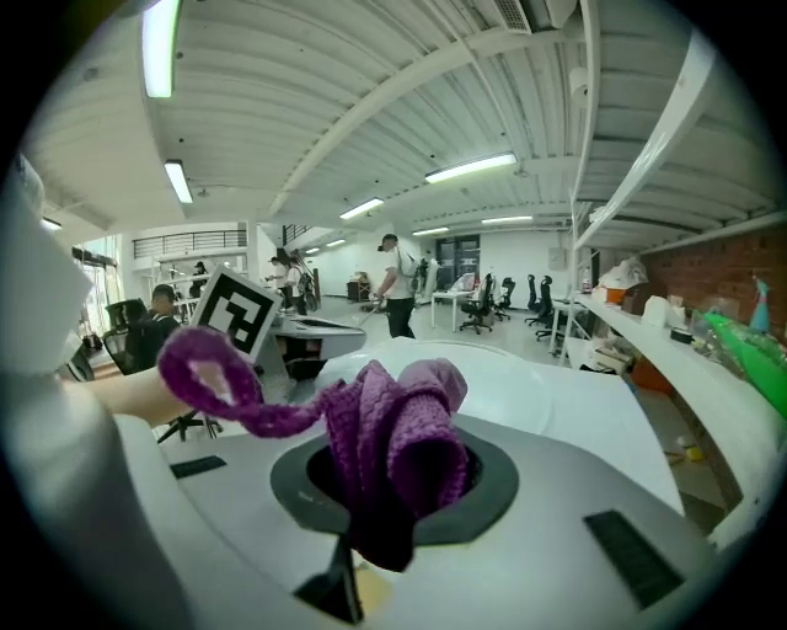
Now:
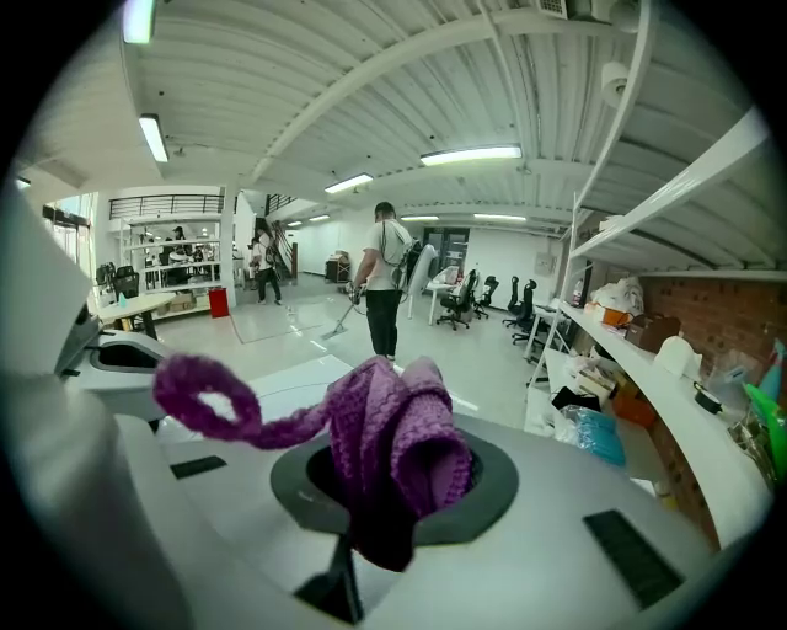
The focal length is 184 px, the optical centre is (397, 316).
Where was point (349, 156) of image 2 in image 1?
[359, 184]
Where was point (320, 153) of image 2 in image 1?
[332, 183]
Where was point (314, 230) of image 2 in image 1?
[332, 255]
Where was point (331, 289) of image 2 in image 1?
[354, 309]
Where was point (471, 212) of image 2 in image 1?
[479, 218]
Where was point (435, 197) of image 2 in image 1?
[443, 209]
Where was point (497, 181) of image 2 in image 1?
[499, 186]
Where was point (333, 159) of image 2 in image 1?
[345, 187]
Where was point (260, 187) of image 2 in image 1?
[277, 219]
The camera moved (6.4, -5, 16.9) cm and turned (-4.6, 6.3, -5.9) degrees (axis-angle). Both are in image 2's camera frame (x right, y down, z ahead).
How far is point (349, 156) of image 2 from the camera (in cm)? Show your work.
In image 1: (359, 184)
Lens distortion: too large to triangulate
Depth by eye ~ 249.7 cm
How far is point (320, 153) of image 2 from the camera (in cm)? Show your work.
In image 1: (332, 183)
Lens distortion: too large to triangulate
Depth by eye ~ 231.5 cm
